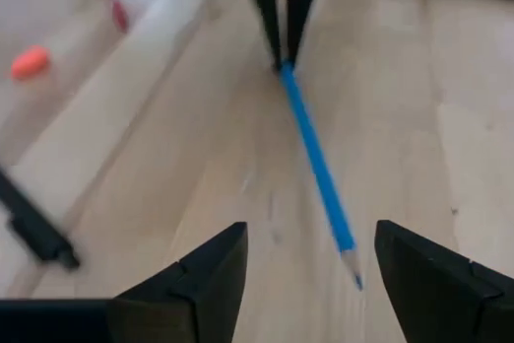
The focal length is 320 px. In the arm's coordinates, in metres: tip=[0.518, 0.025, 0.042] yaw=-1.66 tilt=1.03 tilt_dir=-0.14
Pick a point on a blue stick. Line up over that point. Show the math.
Blue stick: at (348, 254)
Spot straight below the gripper: (295, 282)
Offset right in the picture ≈ 0.023 m
Offset up in the picture ≈ 0.010 m
Picture right, in the arm's axes = (cos(yaw), sin(yaw)) = (cos(-1.66), sin(-1.66)) = (-0.089, -0.996)
Picture up, in the arm's axes = (-sin(yaw), cos(yaw)) = (0.996, -0.089)
Move = offset right × picture right + offset up × picture up = 0.023 × (-0.089, -0.996) + 0.010 × (0.996, -0.089) = (0.008, -0.024) m
Goal = tip + move = (0.518, 0.025) + (0.008, -0.024) = (0.526, 0.001) m
Distance to move = √(0.008² + (-0.024)²) = 0.025 m
Lined up before moving (within 0.02 m)? 0.025 ≥ 0.02, so no
